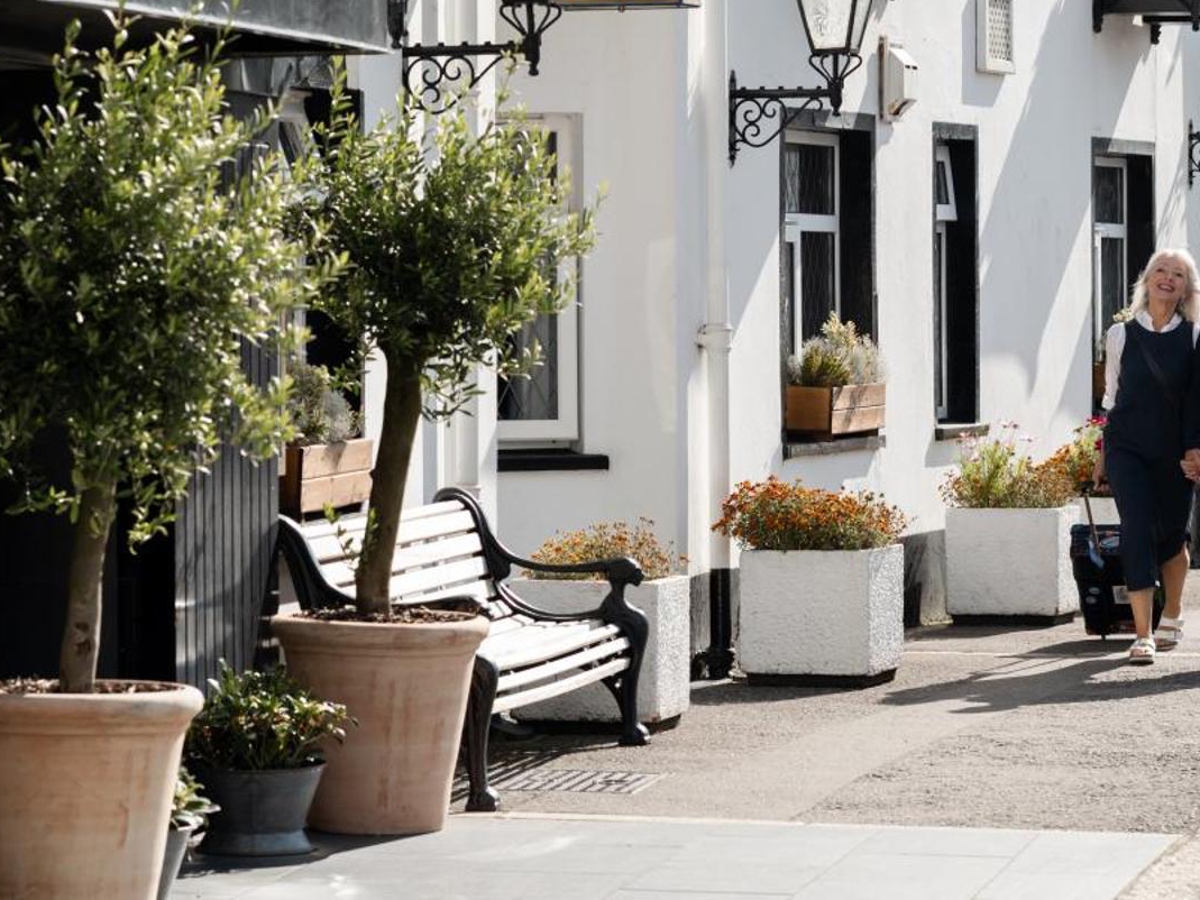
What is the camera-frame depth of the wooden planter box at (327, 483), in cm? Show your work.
Edges: (279, 480), (371, 479)
Actual span across the line of sight ≈ 30.4 cm
Apparent span = √((371 - 279)² + (480 - 479)²) = 92 px
Focal length ≈ 3470 px
Distance = focal length · actual span / apparent span = 3470 · 30.4 / 92 = 1146.6 cm
